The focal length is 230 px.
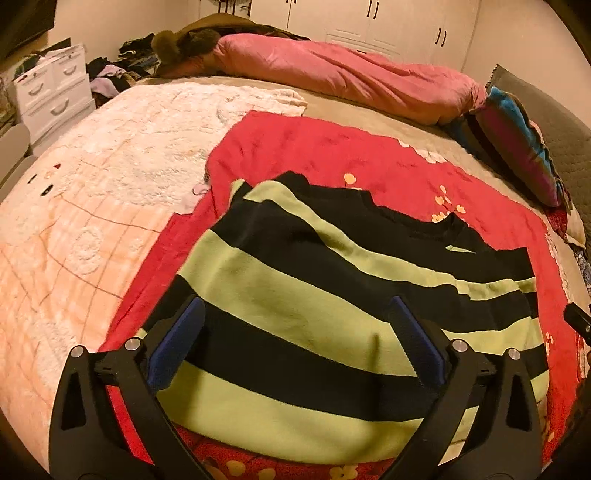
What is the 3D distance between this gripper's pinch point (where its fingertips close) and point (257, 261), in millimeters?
32

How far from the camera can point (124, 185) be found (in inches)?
9.48

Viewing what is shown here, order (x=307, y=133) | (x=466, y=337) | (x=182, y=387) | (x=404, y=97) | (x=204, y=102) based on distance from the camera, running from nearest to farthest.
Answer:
1. (x=182, y=387)
2. (x=466, y=337)
3. (x=307, y=133)
4. (x=204, y=102)
5. (x=404, y=97)

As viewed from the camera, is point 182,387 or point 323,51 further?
point 323,51

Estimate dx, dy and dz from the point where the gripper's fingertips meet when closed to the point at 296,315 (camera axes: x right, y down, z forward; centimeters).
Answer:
(0.1, 1.4, 0.2)

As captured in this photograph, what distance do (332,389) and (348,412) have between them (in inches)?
0.77

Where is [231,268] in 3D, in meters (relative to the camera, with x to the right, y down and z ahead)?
(-0.040, 0.021, 0.138)

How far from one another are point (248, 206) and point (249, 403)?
133mm

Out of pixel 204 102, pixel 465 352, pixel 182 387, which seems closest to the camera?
pixel 465 352

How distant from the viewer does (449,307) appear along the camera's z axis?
0.150 m

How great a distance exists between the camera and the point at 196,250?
0.458 ft

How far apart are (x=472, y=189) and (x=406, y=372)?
405 mm

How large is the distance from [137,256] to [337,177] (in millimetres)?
254

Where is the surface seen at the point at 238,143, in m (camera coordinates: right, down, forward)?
(-0.075, -0.122, 0.276)

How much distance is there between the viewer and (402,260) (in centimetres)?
17.6

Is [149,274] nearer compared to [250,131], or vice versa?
[149,274]

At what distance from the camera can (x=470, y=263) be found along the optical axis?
197 millimetres

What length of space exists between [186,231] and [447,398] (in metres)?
0.221

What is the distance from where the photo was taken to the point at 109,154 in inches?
10.95

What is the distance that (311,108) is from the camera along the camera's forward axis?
490 mm

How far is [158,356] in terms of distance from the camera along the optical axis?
6.4cm

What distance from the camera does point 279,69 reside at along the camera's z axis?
56.4 cm

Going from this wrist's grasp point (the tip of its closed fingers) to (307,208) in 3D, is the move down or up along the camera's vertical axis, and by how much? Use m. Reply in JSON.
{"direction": "up", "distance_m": 0.054}

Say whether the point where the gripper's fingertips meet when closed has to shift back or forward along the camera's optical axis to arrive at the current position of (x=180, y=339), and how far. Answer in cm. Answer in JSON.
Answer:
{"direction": "back", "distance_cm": 4.8}

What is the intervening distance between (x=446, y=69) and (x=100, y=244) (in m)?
0.998

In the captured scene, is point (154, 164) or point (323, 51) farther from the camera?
point (323, 51)

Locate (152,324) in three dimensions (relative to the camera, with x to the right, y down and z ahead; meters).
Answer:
(-0.079, 0.049, 0.101)
